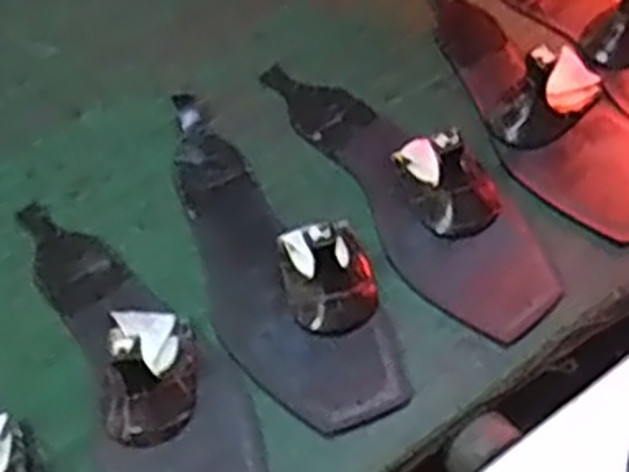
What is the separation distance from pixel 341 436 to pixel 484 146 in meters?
0.215

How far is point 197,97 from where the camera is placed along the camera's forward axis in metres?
0.668

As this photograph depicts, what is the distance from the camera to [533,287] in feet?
1.760

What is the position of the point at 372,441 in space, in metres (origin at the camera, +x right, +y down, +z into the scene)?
(0.031, 0.109, 0.497)

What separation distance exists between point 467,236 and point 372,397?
119 millimetres

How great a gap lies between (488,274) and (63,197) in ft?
0.890

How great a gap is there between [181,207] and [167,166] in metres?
0.034

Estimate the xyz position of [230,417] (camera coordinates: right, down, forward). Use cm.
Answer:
(-4.4, 9.9, 52.0)

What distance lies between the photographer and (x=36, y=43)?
2.390 feet

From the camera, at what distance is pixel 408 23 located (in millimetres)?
692

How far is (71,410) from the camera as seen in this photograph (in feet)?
1.775

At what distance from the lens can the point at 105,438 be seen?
0.525 m

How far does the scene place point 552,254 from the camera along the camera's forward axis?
0.551m

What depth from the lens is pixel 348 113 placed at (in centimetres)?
64.0

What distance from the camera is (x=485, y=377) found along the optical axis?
0.508 metres

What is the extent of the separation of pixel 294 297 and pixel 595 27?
0.926 feet

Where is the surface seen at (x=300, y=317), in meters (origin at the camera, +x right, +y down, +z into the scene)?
(-0.006, 0.047, 0.546)
